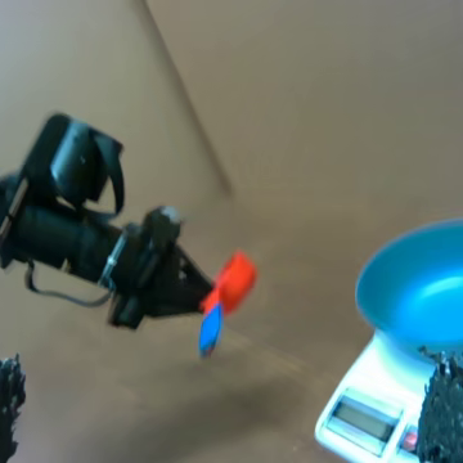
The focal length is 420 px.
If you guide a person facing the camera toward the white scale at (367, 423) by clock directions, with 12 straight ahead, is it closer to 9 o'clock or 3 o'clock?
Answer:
9 o'clock
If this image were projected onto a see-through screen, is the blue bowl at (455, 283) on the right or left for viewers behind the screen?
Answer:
left
